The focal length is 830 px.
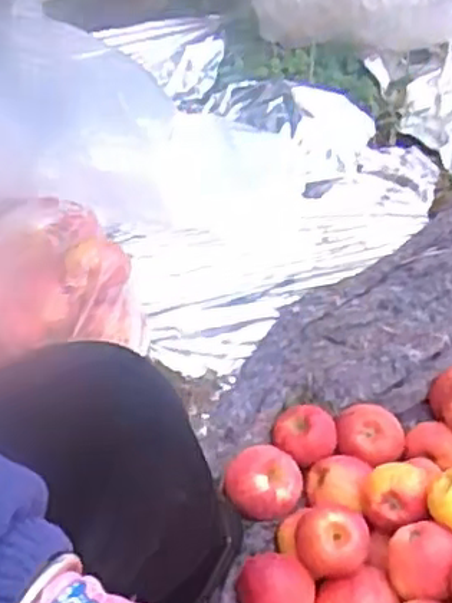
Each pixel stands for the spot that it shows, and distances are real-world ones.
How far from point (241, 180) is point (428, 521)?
2.034ft

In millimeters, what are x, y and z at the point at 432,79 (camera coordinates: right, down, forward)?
(358, -381, 1482)

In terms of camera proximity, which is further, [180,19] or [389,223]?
[180,19]

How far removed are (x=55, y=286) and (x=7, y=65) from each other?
49.4 centimetres

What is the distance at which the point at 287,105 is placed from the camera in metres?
1.335

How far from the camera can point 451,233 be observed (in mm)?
1208

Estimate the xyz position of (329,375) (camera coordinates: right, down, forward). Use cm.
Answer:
(13.2, 9.6, 106.0)

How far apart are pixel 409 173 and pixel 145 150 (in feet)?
1.380

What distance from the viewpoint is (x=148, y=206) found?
3.891ft

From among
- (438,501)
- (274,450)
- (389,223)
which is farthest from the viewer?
(389,223)

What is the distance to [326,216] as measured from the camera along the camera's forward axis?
4.126 ft

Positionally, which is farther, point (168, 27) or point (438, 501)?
point (168, 27)

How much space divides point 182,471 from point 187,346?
1.774 ft

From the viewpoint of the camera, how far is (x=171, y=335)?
108.9 cm

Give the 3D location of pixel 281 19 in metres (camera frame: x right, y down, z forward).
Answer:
(0.098, -0.493, 1.510)

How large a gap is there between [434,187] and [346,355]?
1.254 ft

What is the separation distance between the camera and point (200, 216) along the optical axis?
1.200m

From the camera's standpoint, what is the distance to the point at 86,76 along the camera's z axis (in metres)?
1.323

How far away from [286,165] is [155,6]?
0.466m

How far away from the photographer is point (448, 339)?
3.626 feet

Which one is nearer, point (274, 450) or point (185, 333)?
point (274, 450)

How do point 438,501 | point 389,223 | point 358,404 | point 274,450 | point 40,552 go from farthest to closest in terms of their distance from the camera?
1. point 389,223
2. point 358,404
3. point 274,450
4. point 438,501
5. point 40,552

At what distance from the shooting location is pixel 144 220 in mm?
1182
